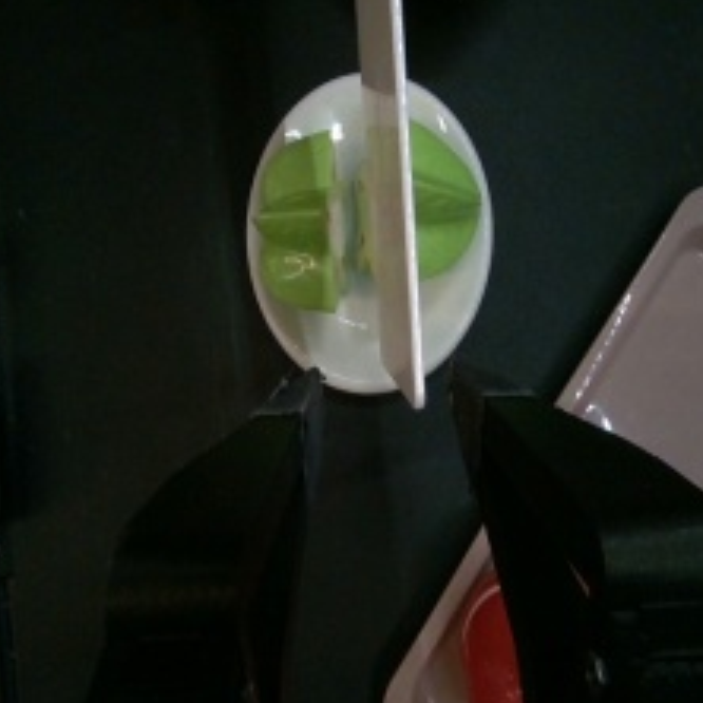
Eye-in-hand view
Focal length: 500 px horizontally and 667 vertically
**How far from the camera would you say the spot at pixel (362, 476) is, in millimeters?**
roughly 203 millimeters

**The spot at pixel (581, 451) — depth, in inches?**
roughly 3.5 inches

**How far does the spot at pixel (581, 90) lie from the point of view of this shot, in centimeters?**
roughly 20.8 centimeters

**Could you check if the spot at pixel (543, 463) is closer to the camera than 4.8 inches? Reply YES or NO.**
YES

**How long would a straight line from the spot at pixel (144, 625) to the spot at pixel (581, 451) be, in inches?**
roughly 3.0 inches

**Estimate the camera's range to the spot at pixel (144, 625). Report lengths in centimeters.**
roughly 7.2 centimeters

